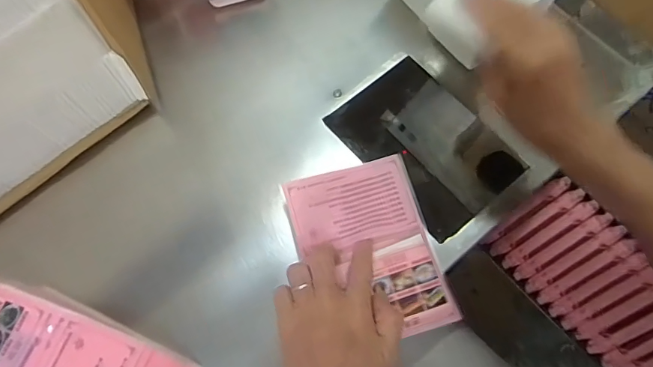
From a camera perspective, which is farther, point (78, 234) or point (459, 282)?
point (459, 282)

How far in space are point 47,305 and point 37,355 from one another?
0.127ft

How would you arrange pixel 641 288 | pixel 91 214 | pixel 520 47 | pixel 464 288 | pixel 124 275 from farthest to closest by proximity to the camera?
pixel 464 288, pixel 124 275, pixel 91 214, pixel 641 288, pixel 520 47

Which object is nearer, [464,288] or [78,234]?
[78,234]

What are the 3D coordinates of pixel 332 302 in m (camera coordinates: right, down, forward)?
(0.005, 0.094, 0.332)

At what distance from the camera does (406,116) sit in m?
0.608

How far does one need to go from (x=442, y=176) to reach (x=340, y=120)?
179 mm

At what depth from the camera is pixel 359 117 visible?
2.026 ft

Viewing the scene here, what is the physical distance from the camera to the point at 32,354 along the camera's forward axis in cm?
33.9

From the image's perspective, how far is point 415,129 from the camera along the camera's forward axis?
608mm

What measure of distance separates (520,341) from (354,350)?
34.49 inches

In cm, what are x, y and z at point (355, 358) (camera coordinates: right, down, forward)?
(2.2, 13.1, 31.6)

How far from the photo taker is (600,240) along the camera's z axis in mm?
436

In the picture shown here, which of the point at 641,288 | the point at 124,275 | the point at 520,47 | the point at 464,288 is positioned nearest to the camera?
the point at 520,47

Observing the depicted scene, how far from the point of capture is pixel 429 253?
0.379 meters

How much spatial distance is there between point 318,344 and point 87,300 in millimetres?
366

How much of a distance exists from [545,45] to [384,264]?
8.42 inches

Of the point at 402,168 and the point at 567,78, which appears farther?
the point at 402,168

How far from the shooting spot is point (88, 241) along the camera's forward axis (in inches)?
20.36

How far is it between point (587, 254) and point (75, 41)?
0.523m

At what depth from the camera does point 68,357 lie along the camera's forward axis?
337 millimetres

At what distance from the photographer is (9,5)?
11.56 inches

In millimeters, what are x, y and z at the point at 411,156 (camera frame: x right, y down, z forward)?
(120, -38, 595)
